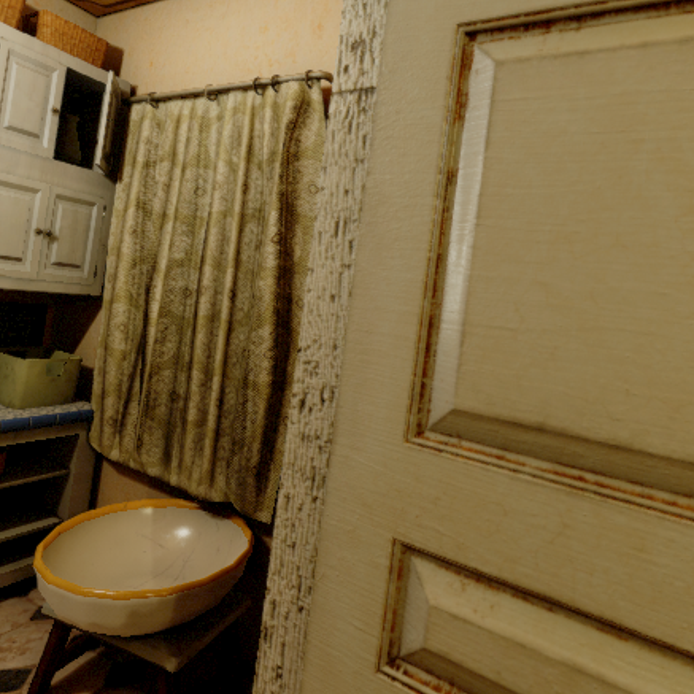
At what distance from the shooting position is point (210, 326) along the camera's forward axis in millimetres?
2223

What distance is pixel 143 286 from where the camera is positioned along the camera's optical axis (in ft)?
8.31

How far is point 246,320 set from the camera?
2128 mm

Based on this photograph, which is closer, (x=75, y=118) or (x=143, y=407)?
(x=143, y=407)

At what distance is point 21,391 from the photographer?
2.52 m

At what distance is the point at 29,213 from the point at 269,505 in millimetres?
1696

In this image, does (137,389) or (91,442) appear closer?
(137,389)

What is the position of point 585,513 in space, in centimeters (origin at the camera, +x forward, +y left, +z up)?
(69, -32, -22)

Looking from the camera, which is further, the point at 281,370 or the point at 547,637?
the point at 281,370

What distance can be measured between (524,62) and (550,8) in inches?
3.4

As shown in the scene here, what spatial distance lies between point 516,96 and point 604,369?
427 millimetres

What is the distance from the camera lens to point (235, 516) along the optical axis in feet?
7.31

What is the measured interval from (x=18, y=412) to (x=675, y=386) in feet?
8.72

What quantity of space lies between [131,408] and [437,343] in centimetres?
205

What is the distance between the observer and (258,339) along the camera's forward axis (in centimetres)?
199

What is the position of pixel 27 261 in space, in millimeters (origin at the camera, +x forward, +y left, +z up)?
(2431, 1433, 407)

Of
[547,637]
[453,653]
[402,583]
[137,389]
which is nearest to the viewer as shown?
[547,637]

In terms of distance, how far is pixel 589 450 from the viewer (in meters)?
0.69

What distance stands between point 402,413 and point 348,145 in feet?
1.66

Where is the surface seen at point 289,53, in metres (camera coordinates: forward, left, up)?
(2.09, 0.24, 1.27)

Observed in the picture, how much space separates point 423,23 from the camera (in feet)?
2.64

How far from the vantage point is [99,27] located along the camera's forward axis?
2871 mm

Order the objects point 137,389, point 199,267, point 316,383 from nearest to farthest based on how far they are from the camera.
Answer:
point 316,383, point 199,267, point 137,389
